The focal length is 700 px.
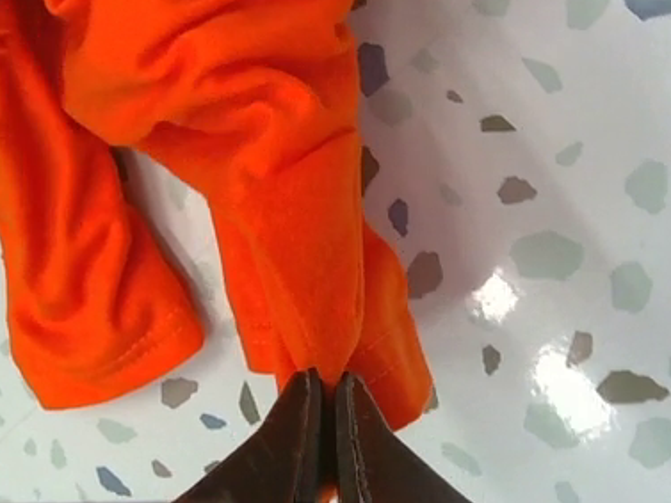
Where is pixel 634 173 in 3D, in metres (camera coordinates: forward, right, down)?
(0.200, 0.085, -0.022)

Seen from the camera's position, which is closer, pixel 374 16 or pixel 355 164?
pixel 355 164

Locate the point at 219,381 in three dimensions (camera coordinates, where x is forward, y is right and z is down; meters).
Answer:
(0.273, -0.045, 0.051)

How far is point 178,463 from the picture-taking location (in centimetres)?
29.2

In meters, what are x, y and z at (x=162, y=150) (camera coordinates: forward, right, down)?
(0.179, -0.044, -0.025)

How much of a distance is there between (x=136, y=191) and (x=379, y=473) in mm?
198

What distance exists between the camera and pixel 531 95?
0.672ft

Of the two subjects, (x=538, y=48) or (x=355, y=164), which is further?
(x=538, y=48)

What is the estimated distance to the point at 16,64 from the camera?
22.6 cm

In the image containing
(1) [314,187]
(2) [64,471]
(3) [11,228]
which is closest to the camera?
(1) [314,187]

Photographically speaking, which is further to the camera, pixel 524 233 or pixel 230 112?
pixel 524 233

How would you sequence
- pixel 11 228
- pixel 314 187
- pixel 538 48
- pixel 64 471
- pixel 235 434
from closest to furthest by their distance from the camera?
1. pixel 314 187
2. pixel 538 48
3. pixel 11 228
4. pixel 235 434
5. pixel 64 471

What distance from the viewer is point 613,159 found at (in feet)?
0.66

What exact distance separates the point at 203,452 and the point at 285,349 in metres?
0.15

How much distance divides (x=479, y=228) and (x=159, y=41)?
0.364 ft

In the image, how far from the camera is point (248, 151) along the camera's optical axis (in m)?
0.16

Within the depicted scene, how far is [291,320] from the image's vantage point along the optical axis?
0.15 meters

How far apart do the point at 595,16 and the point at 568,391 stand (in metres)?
0.11

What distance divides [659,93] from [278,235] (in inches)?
4.55

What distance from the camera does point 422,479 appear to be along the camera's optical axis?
0.287 ft

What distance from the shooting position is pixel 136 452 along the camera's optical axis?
30.0cm

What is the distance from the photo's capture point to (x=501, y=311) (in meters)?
0.23
